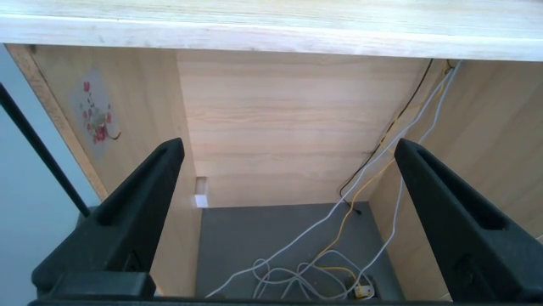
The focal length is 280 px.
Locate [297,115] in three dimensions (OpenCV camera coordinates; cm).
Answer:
(8.0, -14.2, 81.8)

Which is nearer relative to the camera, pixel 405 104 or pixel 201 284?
pixel 405 104

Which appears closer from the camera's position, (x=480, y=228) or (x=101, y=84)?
(x=480, y=228)

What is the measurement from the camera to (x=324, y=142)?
917 millimetres

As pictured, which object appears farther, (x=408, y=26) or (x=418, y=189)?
(x=408, y=26)

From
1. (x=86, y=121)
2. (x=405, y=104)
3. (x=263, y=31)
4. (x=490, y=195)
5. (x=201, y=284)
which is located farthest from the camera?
(x=201, y=284)

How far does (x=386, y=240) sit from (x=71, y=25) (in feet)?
3.743

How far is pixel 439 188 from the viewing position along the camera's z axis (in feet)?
0.329

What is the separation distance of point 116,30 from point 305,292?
97.2 cm

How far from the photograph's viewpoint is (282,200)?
1142 millimetres

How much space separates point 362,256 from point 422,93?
0.615 m

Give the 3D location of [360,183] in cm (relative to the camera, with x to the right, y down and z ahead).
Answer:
(35.5, 7.6, 110.1)

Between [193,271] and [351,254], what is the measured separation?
578mm

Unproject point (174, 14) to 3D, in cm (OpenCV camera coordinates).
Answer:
(-7.0, -10.9, 20.2)

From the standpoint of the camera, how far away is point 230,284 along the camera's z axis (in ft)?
3.172

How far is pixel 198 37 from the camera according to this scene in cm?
20.0

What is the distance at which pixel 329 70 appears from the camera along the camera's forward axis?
72.2cm

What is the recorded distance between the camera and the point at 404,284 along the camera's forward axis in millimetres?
992

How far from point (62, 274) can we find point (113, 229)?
1.6 centimetres

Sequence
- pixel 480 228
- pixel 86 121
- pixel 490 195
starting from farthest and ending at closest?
pixel 490 195
pixel 86 121
pixel 480 228

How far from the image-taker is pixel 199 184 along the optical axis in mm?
989

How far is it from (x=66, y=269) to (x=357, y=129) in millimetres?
895

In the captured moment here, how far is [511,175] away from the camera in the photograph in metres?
0.606
